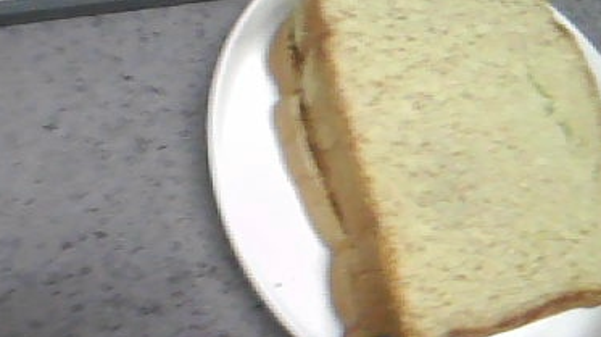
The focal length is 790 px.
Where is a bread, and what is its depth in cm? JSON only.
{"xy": [469, 199], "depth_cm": 25.7}
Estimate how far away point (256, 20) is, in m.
0.280
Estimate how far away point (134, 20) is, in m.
0.283
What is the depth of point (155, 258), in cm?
25.4
